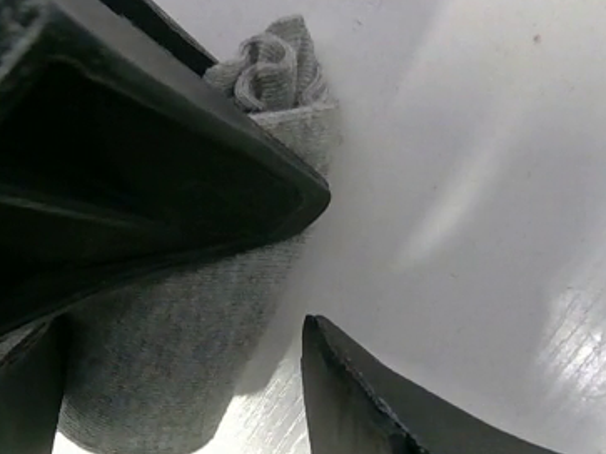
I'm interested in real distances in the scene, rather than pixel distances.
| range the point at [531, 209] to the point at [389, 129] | 3.4 cm |
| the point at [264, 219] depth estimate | 11.7 cm |
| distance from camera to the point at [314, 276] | 15.8 cm |
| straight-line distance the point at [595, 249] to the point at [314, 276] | 5.9 cm |
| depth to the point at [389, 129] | 14.8 cm |
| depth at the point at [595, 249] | 14.1 cm |
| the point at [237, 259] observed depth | 12.9 cm |
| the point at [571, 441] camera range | 14.8 cm |
